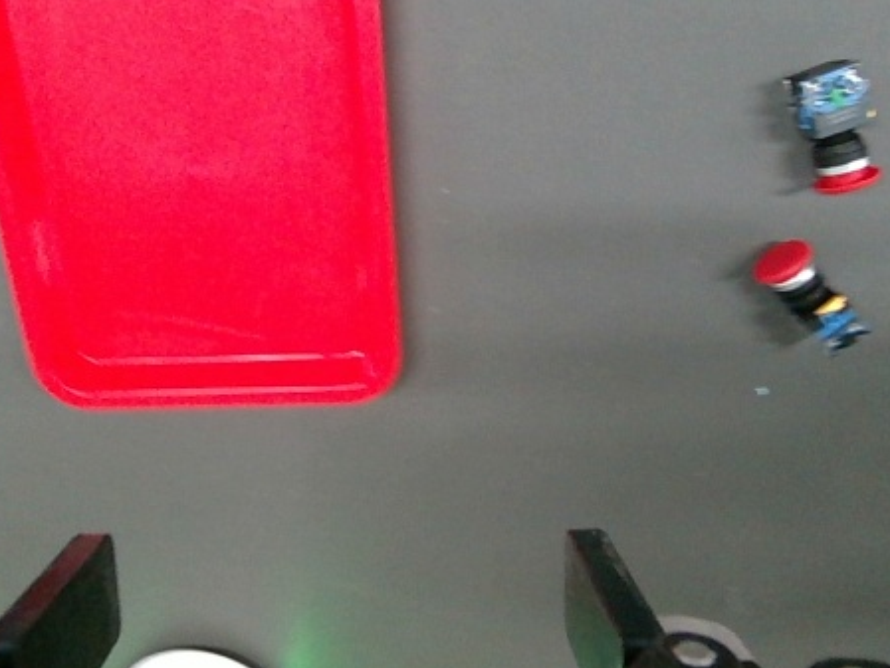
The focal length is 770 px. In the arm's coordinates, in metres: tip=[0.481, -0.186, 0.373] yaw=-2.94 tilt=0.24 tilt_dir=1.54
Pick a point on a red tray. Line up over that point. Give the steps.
Red tray: pixel (169, 54)
Spot straight below the gripper: (407, 206)
Gap right in the picture: about -0.151 m
Gap up in the picture: about 0.103 m
Picture right, in the arm's axes = (cos(yaw), sin(yaw)) = (cos(-2.94), sin(-2.94)) = (-0.980, -0.200)
Picture up, in the arm's axes = (-sin(yaw), cos(yaw)) = (0.200, -0.980)
Move = gap right * picture right + gap up * picture up = -0.151 * (-0.980, -0.200) + 0.103 * (0.200, -0.980) = (0.169, -0.071) m
Target = tip + move = (0.481, -0.186) + (0.169, -0.071) = (0.650, -0.257) m
Distance to move = sqrt(0.169^2 + (-0.071)^2) = 0.183 m
Already lined up (within 0.02 m)? 0.183 >= 0.02, so no
